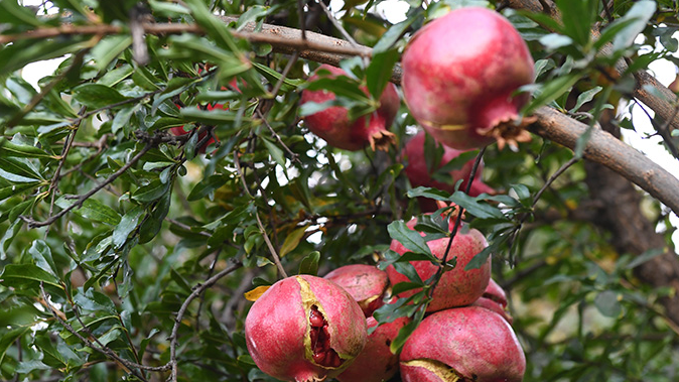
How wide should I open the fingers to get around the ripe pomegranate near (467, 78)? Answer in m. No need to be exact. 0.08 metres.
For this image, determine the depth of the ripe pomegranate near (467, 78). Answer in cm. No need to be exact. 54 centimetres.
